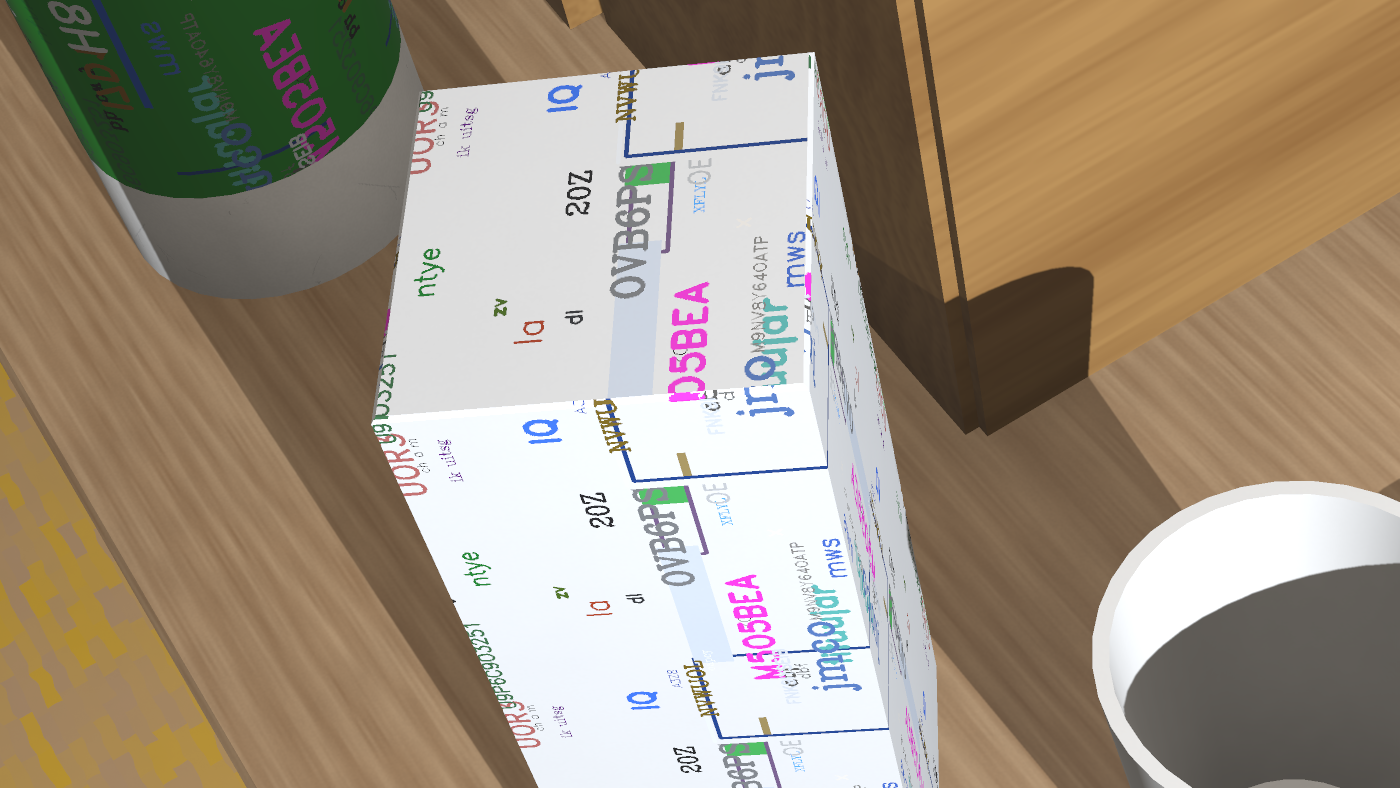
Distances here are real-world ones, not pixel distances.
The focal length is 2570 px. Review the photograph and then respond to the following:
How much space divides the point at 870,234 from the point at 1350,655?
0.15 m

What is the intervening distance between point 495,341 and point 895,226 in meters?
0.20

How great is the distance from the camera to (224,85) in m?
0.61

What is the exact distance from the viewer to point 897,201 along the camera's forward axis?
0.56 meters

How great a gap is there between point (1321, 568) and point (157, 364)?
318 millimetres

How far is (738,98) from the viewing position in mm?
416

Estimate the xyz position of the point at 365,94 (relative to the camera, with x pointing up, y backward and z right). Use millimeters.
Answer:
(75, -647, -84)

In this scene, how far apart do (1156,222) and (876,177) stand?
0.223 ft

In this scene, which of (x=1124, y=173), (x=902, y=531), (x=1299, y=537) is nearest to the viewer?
(x=1299, y=537)

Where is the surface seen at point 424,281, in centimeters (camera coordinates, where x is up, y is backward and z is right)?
(1.8, -40.3, -4.3)

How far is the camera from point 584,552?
414 millimetres

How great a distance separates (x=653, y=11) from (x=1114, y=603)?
0.842ft

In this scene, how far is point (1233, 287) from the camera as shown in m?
0.62

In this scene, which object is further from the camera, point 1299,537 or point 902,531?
point 902,531

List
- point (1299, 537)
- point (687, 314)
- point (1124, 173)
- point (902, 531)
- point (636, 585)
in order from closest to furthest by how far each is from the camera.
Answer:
point (687, 314) < point (636, 585) < point (1299, 537) < point (902, 531) < point (1124, 173)

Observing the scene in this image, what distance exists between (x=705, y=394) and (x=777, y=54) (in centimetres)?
22.0

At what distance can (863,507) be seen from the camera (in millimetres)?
441

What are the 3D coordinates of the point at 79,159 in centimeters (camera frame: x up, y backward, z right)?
(6.6, -72.0, -17.4)

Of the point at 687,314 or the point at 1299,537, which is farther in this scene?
the point at 1299,537

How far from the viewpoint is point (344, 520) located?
24.60 inches

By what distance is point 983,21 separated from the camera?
0.51 m

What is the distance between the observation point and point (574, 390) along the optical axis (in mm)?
384

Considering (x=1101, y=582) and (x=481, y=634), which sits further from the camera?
(x=1101, y=582)
